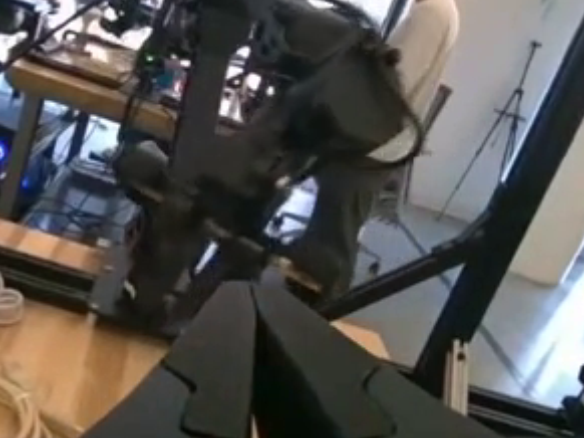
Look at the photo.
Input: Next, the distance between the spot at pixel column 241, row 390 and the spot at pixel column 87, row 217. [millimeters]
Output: 2764
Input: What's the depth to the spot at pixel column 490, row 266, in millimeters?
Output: 781
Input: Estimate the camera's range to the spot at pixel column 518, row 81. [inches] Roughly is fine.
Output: 184
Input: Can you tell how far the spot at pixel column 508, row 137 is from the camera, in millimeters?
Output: 4769
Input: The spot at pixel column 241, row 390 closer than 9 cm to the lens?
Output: Yes
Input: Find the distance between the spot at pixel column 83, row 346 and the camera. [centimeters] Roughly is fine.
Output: 68
